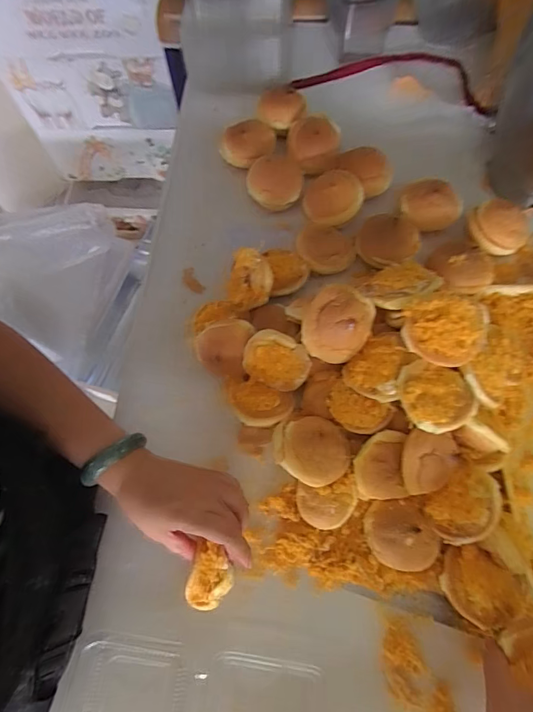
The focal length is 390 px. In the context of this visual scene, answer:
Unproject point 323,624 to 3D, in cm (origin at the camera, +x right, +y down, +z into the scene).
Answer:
(6.0, 27.9, 39.8)

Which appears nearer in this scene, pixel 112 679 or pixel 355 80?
pixel 112 679

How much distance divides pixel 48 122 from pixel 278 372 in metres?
1.346

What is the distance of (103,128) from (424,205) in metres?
1.221

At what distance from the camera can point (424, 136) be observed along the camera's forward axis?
70.3cm

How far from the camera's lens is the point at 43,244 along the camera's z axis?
1.119m

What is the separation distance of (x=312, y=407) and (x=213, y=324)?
155 millimetres

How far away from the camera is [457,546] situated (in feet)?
1.276

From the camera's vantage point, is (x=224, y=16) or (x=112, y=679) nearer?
(x=112, y=679)

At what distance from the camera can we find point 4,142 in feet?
4.377

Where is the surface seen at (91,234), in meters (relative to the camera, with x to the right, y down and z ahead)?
(-0.538, -0.375, 1.219)

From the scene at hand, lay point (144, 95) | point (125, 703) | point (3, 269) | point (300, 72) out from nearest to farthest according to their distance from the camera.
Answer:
point (125, 703), point (300, 72), point (3, 269), point (144, 95)

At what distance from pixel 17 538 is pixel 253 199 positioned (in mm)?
513

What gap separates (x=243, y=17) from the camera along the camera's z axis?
0.672 metres

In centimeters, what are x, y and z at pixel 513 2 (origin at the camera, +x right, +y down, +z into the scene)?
(42.7, -60.9, 66.2)

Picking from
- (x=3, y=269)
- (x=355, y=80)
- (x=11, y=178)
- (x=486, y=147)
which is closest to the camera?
(x=486, y=147)

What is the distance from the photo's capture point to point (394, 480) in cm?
39.5

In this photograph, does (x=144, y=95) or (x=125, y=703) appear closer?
(x=125, y=703)

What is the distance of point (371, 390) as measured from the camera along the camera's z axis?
1.362ft

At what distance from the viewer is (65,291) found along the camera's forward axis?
1239 mm

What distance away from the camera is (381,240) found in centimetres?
54.9

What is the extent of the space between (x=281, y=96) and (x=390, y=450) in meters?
0.613

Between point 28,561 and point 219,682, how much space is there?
0.776 ft
